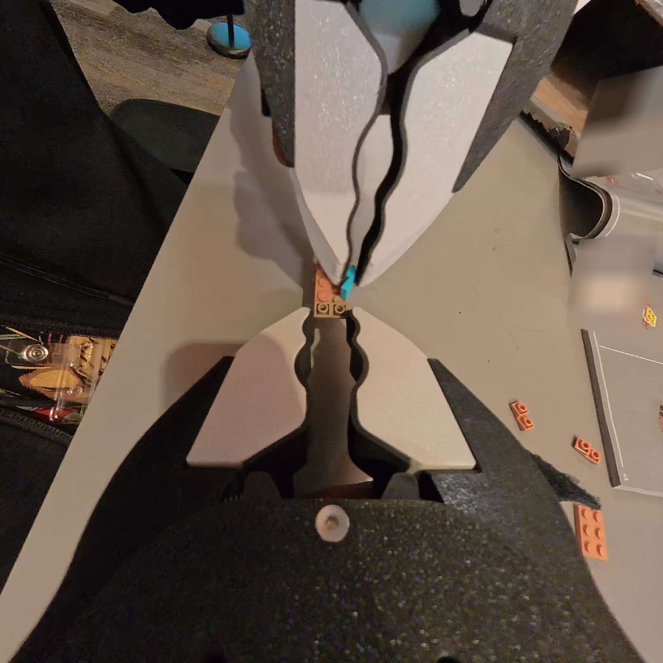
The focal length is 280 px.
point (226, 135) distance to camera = 20 cm
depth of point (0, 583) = 13 cm
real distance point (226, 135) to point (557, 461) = 30 cm
